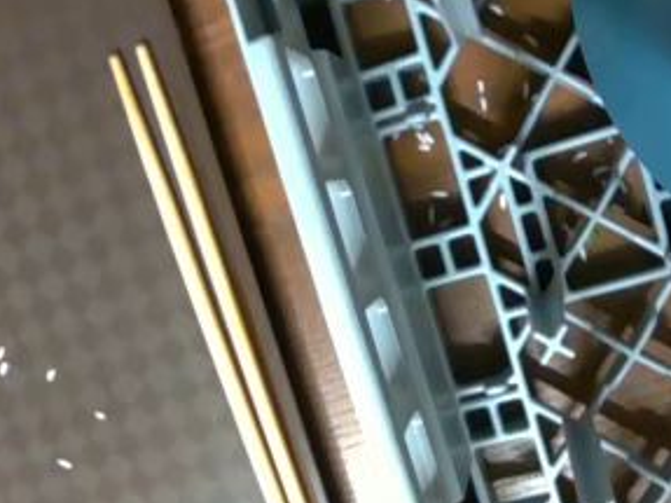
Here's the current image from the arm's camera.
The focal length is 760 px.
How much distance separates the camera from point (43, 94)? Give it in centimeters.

33.7

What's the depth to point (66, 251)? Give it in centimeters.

34.3

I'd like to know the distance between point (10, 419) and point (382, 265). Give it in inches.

8.4

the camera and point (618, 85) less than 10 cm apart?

nope

